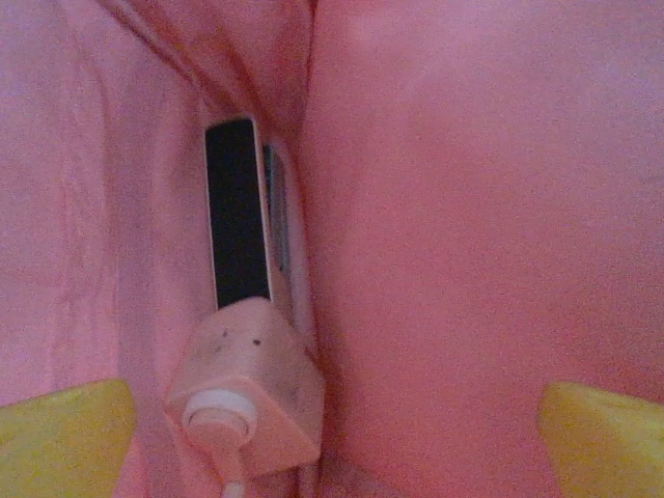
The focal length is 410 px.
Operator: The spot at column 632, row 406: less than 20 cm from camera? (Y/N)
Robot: Y.
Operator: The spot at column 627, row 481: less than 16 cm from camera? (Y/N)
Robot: Y.
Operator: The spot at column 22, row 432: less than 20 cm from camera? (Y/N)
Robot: Y.
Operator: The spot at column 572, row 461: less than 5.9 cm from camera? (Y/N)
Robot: N.
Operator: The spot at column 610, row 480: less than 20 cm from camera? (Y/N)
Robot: Y.
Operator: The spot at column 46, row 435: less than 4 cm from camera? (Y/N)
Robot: N.
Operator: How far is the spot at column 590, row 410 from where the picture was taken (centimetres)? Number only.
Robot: 7.7
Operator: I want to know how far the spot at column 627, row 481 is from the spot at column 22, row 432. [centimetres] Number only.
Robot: 10.2
